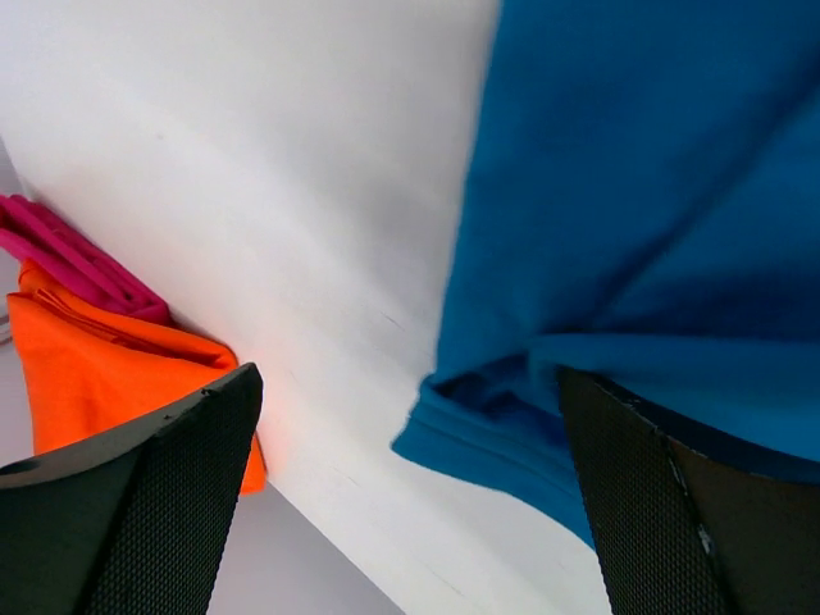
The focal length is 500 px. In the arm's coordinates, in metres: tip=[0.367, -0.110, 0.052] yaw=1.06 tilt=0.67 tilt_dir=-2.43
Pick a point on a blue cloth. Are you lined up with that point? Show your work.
Blue cloth: pixel (638, 246)
Where the gripper would land if lowered vertically: (462, 319)
Gap right in the image ≈ 0.047 m
Gap up in the image ≈ 0.043 m
Image right, in the arm's axes = (cos(yaw), sin(yaw)) = (cos(1.06), sin(1.06)) = (0.489, 0.872)
Image up, in the arm's axes = (-sin(yaw), cos(yaw)) = (-0.872, 0.489)
Move = gap right × image right + gap up × image up = 0.047 × (0.489, 0.872) + 0.043 × (-0.872, 0.489) = (-0.015, 0.062) m
Goal = tip + move = (0.367, -0.110) + (-0.015, 0.062) = (0.352, -0.048) m
Length of the move = √((-0.015)² + 0.062²) = 0.064 m
Lined up (within 0.02 m)? 0.064 ≥ 0.02, so no
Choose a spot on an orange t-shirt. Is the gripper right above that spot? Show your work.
Orange t-shirt: pixel (100, 368)
Where the gripper would land if lowered vertically: (462, 319)
Gap right in the image ≈ -0.277 m
Gap up in the image ≈ -0.148 m
Image right, in the arm's axes = (cos(yaw), sin(yaw)) = (cos(1.06), sin(1.06)) = (0.489, 0.872)
Image up, in the arm's axes = (-sin(yaw), cos(yaw)) = (-0.872, 0.489)
Move = gap right × image right + gap up × image up = -0.277 × (0.489, 0.872) + (-0.148) × (-0.872, 0.489) = (-0.006, -0.314) m
Goal = tip + move = (0.367, -0.110) + (-0.006, -0.314) = (0.361, -0.424) m
Length of the move = √((-0.006)² + (-0.314)²) = 0.314 m
Lined up (within 0.02 m)? 0.314 ≥ 0.02, so no
